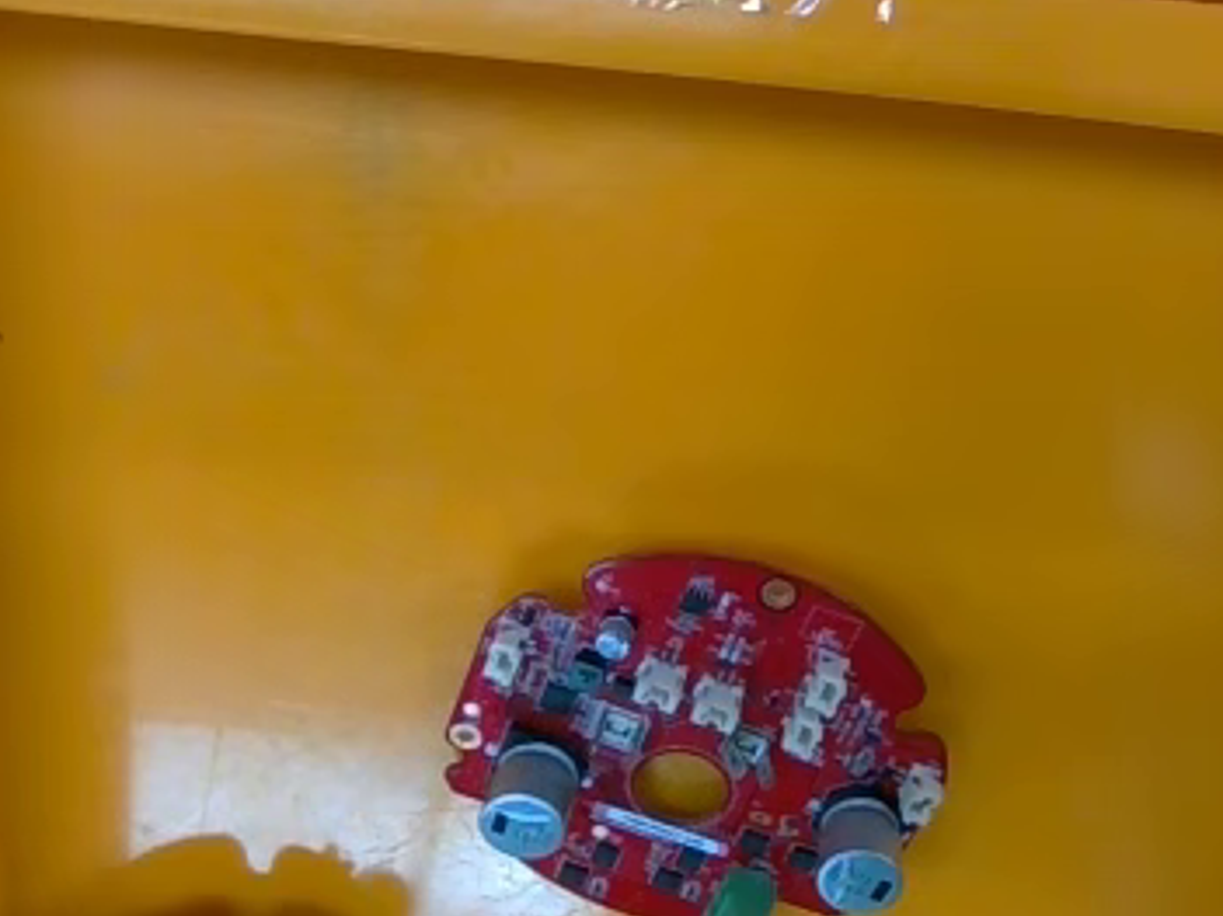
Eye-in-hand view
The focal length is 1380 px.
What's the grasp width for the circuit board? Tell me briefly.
Something like 8.6 cm.
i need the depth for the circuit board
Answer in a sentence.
I'd say 25.4 cm.
